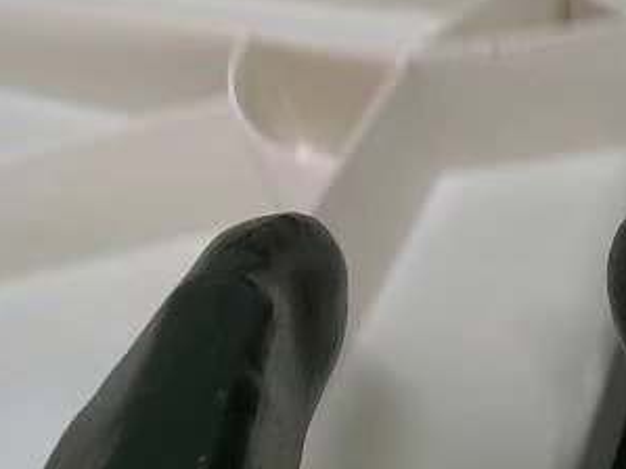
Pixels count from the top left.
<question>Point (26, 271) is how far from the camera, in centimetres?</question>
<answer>18.2 cm</answer>
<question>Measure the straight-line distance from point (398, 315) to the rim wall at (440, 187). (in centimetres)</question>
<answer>3.0 cm</answer>
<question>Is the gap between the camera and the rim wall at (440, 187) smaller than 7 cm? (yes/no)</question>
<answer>no</answer>
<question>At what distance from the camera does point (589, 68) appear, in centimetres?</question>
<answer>14.6 cm</answer>
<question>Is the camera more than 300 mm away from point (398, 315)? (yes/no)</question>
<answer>no</answer>
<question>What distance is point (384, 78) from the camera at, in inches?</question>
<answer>6.4 in</answer>
